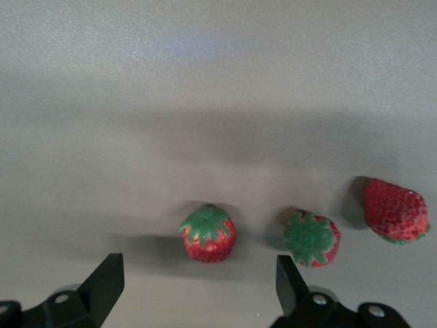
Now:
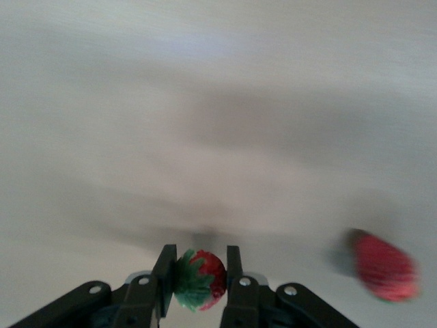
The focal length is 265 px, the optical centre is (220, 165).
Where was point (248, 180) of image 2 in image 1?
[249, 135]
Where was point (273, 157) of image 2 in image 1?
[271, 107]
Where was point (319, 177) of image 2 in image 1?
[319, 124]
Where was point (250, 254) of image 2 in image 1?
[257, 217]
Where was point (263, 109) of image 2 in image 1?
[258, 57]
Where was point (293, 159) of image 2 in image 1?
[292, 107]
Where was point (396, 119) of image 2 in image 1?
[386, 55]
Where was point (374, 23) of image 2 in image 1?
out of view
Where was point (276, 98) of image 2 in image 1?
[269, 44]
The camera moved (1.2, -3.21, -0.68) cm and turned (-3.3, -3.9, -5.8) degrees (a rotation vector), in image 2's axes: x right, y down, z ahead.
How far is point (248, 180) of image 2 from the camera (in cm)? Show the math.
Match in image 1: (249, 135)
Lens distortion: small
Without the rotation = (249, 135) rotated by (3.3, 3.9, 5.8) degrees = (271, 123)
Shift in y = 123 - 180 = -57 px
Pixels from centre = 123 - 165 = -42 px
Depth = (focal length * move down - pixels from centre * move ahead) / shift = (265 * (-3.21) - (-42) * (-0.68)) / (-57) = (-850.65 - 28.56) / (-57) = -879.21 / (-57) = 15.4 cm
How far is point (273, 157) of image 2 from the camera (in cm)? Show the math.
Match in image 1: (271, 107)
Lens distortion: small
Without the rotation = (271, 107) rotated by (3.3, 3.9, 5.8) degrees = (297, 96)
Shift in y = 96 - 157 = -61 px
Pixels from centre = 96 - 165 = -69 px
Depth = (focal length * move down - pixels from centre * move ahead) / shift = (265 * (-3.21) - (-69) * (-0.68)) / (-61) = (-850.65 - 46.92) / (-61) = -897.57 / (-61) = 14.7 cm
